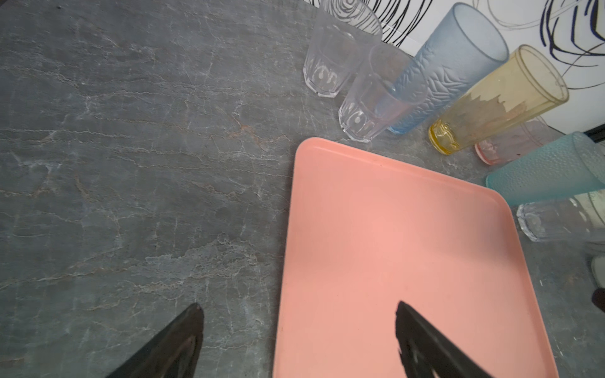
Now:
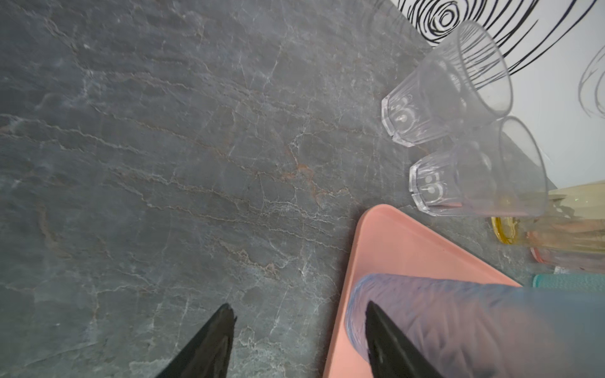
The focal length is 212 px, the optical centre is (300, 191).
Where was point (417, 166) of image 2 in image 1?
[341, 108]
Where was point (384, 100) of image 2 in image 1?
[304, 69]
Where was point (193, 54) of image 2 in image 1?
[150, 72]
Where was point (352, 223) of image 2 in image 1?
[293, 157]
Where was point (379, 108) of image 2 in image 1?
[301, 75]
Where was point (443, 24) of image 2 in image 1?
[349, 3]
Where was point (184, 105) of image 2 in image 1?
[151, 103]
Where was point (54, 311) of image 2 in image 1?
[94, 231]
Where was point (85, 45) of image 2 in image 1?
[82, 83]
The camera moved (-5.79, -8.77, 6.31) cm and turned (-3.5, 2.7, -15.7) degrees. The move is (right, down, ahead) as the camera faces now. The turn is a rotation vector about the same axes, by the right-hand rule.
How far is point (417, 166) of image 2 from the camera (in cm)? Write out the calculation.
Match in image 1: (341, 108)
Lens distortion: small
Corrected for the turn = (341, 108) rotated by (3.5, -2.7, 15.7) degrees = (355, 107)
Disparity in x = 355 − 417 = -62 px
Pixels from centre = 355 − 300 = 55 px
Depth = (focal length × move right − pixels from centre × move ahead) ÷ disparity = (212 × (-5.79) − 55 × 6.31) ÷ (-62) = (-1227.48 − 347.05) ÷ (-62) = -1574.53 ÷ (-62) = 25.4 cm
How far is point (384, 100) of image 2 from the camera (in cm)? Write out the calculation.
Match in image 1: (304, 69)
Lens distortion: small, but non-square pixels can throw off triangulation
Estimated depth ≈ 25.0 cm
